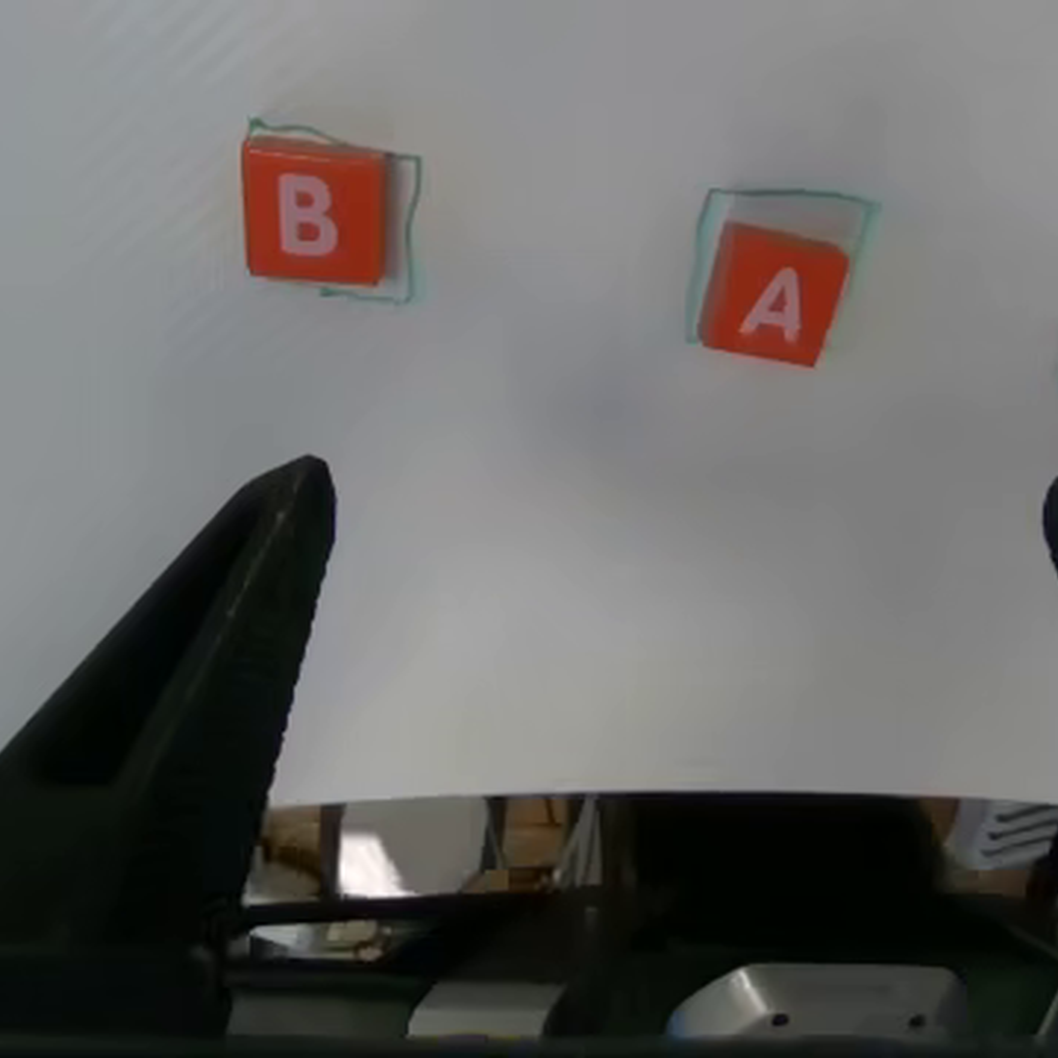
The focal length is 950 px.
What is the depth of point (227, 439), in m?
0.255
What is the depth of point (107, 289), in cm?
23.3
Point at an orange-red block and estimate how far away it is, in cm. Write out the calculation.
Pixel: (315, 195)
Edges: (245, 210), (386, 210)
Apparent size = 386 − 245 = 141 px
Actual size ≈ 3.1 cm
Distance from the camera = focal length × actual size / apparent size = 950 × 3.1 / 141 = 20.9 cm
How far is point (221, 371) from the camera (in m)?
0.246
